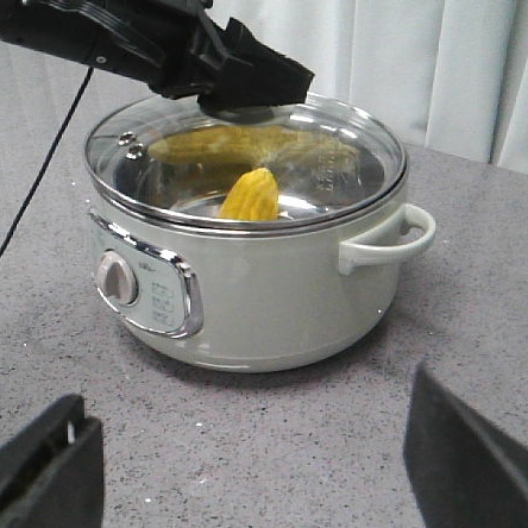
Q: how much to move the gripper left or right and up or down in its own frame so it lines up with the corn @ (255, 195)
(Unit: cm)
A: right 0.7 / down 3.9
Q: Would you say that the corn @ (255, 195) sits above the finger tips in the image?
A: yes
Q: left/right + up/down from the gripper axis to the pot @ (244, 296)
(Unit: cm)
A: left 0.1 / down 7.4
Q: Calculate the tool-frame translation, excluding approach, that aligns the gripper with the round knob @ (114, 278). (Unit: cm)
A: left 9.1 / down 7.6
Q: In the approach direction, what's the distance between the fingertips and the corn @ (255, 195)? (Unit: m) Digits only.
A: 0.375
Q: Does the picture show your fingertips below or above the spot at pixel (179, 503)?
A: above
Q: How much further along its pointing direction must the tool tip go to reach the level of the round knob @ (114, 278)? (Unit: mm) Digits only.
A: 279
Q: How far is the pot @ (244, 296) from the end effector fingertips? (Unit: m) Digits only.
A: 0.255
